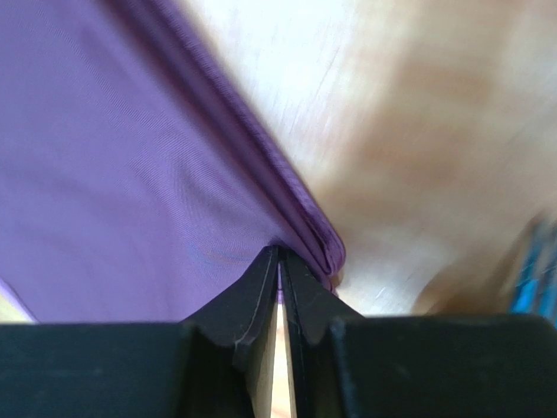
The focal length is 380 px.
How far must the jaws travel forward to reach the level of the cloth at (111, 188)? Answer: 3.0 cm
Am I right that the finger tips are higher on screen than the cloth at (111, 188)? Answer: no
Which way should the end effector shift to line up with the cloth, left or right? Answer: left
